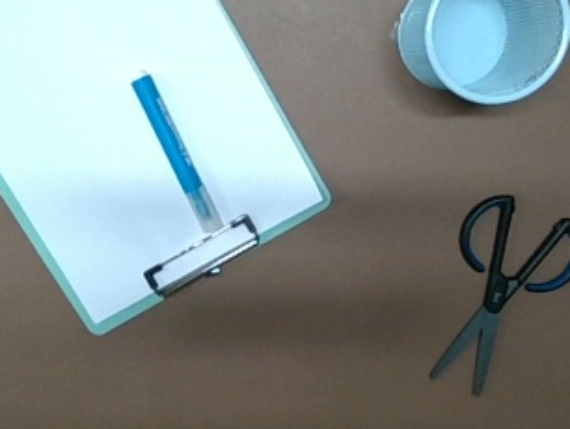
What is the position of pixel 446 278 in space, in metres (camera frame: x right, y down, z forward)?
(0.127, 0.051, 0.580)

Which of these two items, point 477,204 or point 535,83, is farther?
point 477,204

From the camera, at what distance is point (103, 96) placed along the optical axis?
1.781 ft

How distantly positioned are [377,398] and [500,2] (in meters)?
0.320

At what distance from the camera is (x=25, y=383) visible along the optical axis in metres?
0.584

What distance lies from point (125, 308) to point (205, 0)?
0.811 ft

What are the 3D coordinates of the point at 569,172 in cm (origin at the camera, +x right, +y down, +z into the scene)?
(21.8, -3.2, 56.9)

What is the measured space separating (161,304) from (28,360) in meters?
0.121

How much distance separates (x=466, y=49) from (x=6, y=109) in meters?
0.349

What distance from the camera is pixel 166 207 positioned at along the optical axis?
1.835ft

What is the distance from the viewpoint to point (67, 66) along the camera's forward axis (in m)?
0.538

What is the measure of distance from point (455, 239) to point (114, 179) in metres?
0.271

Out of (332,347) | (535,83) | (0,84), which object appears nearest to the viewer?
(535,83)

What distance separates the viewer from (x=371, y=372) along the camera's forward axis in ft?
1.943

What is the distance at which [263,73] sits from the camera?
0.546m

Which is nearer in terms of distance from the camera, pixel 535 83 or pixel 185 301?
pixel 535 83

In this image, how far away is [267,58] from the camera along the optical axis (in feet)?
1.786

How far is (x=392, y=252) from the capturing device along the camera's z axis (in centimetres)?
57.5

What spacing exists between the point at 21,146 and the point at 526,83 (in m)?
0.368

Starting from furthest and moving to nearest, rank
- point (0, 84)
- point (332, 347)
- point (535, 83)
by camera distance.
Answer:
point (332, 347) > point (0, 84) > point (535, 83)

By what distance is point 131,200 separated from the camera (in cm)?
55.8

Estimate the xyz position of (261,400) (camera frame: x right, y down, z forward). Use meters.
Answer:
(-0.020, 0.153, 0.593)
